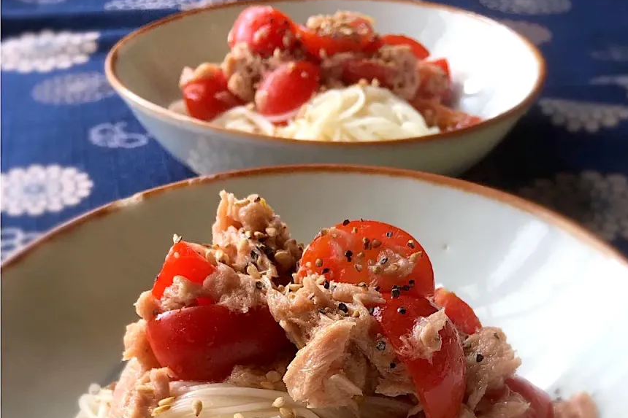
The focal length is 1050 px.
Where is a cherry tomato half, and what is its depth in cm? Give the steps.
Position in the image: (213, 341)
Edges: (150, 343), (285, 336)
Apparent size = √((285 - 150)² + (343 - 336)²) = 135 px
Physical size ≈ 3.9 cm
Depth = focal length · physical size / apparent size = 1050 · 3.9 / 135 = 30.3 cm
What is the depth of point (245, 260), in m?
0.31
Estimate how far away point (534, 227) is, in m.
0.34
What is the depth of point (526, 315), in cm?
34.0
